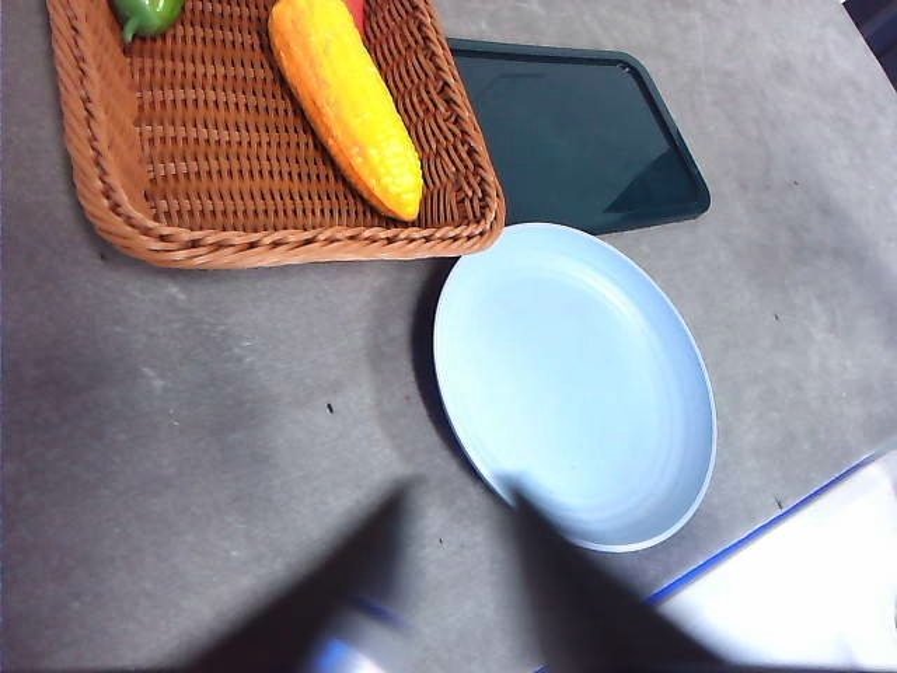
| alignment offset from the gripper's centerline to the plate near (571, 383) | 0.069 m right / 0.096 m down |
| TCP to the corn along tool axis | 0.248 m |
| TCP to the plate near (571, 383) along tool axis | 0.259 m |
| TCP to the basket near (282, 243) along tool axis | 0.160 m |
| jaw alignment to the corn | 0.059 m left / 0.069 m up |
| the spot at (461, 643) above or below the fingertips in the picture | below |
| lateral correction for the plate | 0.069 m right |
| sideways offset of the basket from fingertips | 0.075 m left |
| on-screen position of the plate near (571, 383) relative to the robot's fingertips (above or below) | above |
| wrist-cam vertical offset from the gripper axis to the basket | 0.014 m up |
